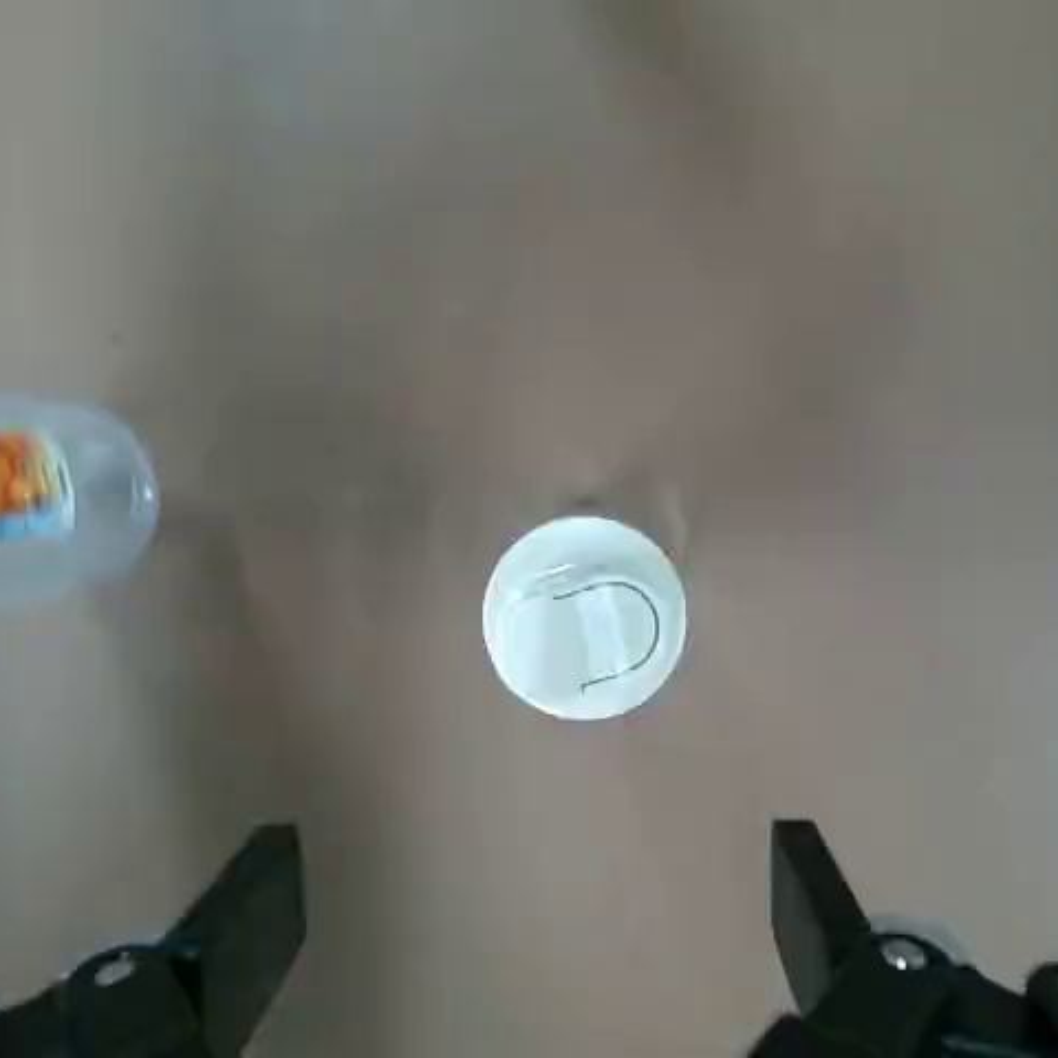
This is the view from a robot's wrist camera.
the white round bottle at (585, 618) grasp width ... 54 mm
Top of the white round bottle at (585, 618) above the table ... 251 mm
